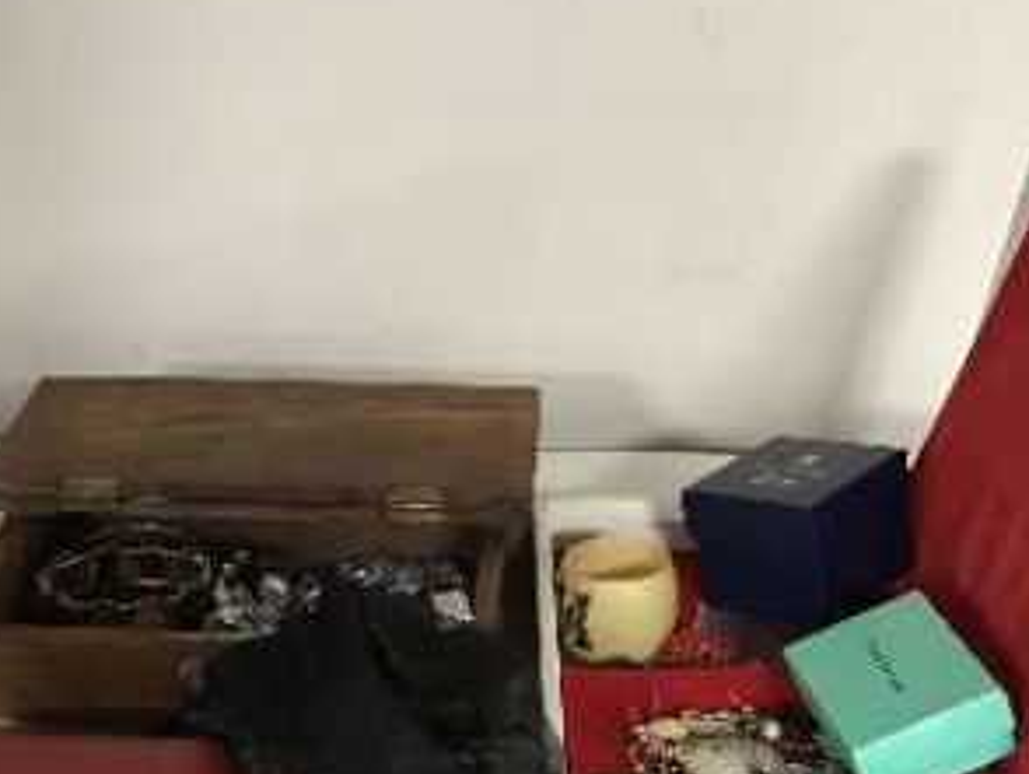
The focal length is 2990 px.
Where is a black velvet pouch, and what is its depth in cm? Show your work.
Position in the image: (383, 709)
Opposite edges: (204, 674), (554, 740)
Size in pixels = √((554 − 204)² + (740 − 674)²) = 356 px
True size ≈ 11.9 cm
Depth = focal length × true size / size in pixels = 2990 × 11.9 / 356 = 99.9 cm
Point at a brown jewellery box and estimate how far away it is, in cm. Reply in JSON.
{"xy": [229, 499], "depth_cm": 110.2}
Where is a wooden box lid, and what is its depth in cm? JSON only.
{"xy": [264, 443], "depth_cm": 114.1}
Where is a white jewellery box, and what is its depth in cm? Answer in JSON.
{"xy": [1027, 544], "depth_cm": 103.1}
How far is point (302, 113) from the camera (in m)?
1.22
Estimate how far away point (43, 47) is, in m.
1.21
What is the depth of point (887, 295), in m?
1.27
